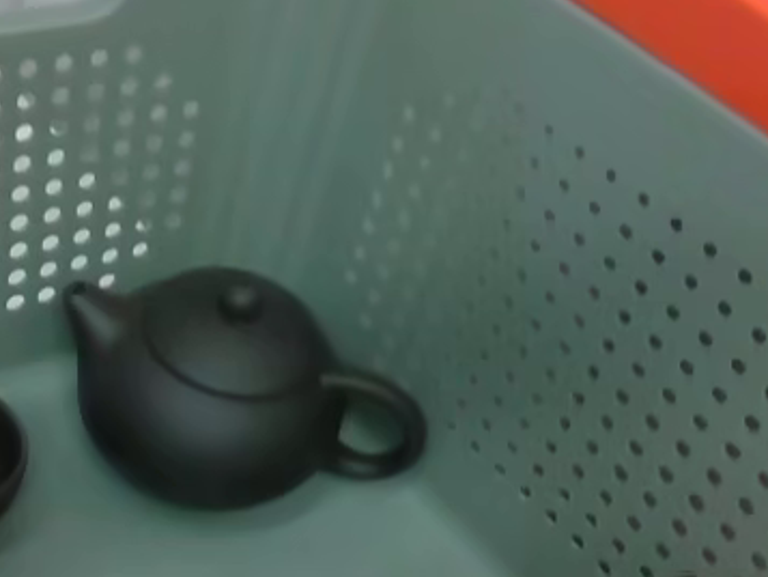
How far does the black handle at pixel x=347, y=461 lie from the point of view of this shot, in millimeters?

401 mm

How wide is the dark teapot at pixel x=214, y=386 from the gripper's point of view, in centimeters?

8.6 cm

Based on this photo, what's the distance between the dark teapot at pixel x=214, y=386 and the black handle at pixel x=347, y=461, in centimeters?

6.0 cm

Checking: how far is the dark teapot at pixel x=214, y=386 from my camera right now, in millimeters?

364 mm

